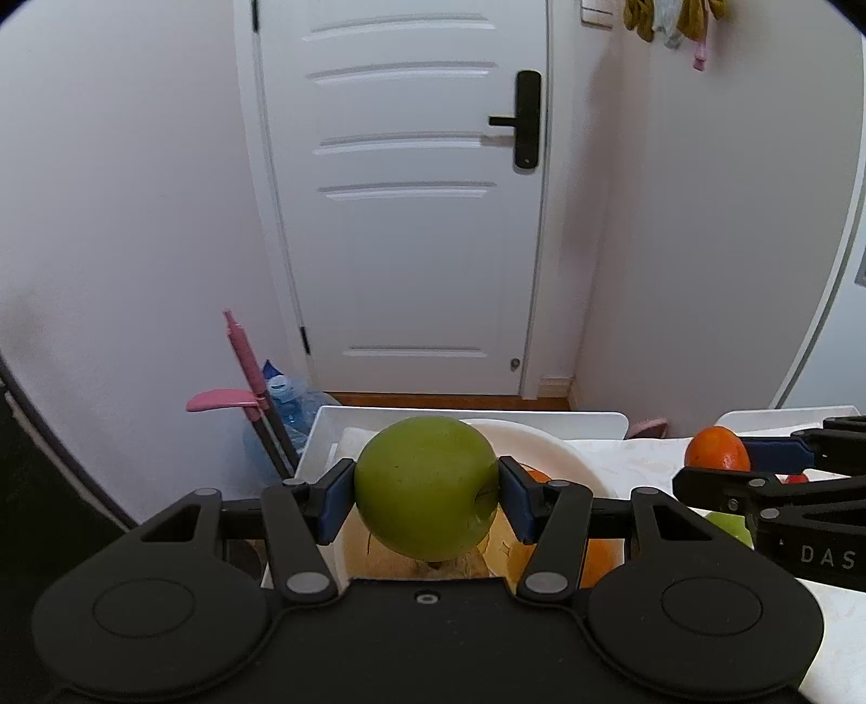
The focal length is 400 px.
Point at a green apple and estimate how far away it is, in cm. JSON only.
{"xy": [428, 475], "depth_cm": 12.3}
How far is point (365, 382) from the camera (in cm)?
149.7
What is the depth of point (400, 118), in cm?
90.8
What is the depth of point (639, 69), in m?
0.641
